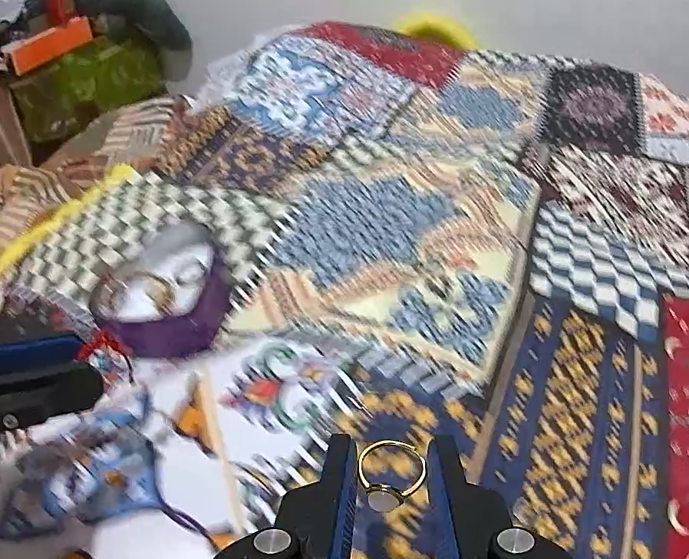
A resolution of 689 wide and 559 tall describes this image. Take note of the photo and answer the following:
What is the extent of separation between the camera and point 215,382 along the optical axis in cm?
21.1

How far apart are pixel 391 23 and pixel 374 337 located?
52.59 inches

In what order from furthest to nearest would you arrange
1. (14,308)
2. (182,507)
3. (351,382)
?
(14,308) → (351,382) → (182,507)

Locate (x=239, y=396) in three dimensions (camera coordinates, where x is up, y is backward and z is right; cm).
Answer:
(-5.1, -20.4, -4.8)

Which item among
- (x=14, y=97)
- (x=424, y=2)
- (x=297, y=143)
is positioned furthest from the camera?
(x=14, y=97)

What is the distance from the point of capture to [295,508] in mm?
89

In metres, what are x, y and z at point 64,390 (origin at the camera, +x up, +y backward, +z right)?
(-0.035, -0.140, -0.098)

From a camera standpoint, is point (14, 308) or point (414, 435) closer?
point (414, 435)

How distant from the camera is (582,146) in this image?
0.512 meters

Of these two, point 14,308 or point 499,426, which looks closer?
point 499,426

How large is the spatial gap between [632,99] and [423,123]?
0.998ft

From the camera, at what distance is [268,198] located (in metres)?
0.431

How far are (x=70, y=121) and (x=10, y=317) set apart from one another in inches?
53.17

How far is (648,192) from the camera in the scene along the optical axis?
1.451ft

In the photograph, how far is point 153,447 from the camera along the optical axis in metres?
0.184

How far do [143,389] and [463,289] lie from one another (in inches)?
6.63

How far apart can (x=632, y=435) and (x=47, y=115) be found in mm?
1854

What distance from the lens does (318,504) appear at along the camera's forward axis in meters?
0.089

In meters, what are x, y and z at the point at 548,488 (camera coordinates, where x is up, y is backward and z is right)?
(-0.085, -0.167, 0.083)

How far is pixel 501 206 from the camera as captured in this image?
1.074ft

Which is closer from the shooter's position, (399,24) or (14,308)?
(14,308)

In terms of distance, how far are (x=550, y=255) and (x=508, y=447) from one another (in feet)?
0.490

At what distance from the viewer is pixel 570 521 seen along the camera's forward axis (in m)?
0.153
